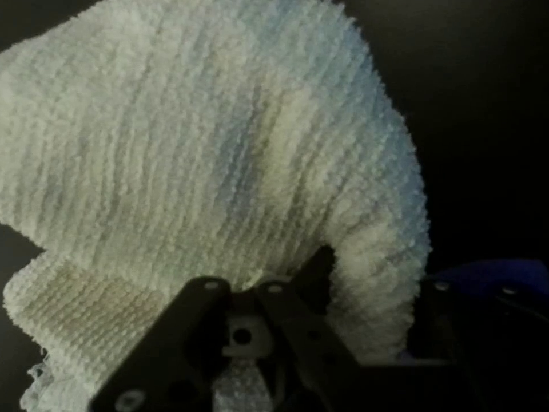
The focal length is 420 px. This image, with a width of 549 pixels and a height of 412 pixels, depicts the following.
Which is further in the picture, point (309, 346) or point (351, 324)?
point (351, 324)

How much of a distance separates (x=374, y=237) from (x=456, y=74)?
6.1 cm

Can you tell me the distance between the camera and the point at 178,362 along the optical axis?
91mm

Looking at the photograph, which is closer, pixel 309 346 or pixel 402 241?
pixel 309 346

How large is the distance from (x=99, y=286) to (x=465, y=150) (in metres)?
0.137

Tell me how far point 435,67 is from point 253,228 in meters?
0.081

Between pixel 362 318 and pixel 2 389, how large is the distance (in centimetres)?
24.0

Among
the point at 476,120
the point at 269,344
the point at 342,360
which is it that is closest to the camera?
the point at 342,360

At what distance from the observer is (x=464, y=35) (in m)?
0.136

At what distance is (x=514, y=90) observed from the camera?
13.5 cm

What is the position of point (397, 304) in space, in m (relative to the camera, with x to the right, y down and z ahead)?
(0.038, 0.031, 0.130)

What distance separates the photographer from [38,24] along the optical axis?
179 millimetres

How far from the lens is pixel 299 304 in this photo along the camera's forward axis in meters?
0.114

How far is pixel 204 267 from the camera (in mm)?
149

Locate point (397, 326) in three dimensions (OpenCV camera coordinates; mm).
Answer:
(39, 38, 132)

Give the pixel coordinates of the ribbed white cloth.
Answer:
[188, 149]

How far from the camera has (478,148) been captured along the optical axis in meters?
0.142

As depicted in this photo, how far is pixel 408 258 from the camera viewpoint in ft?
0.422
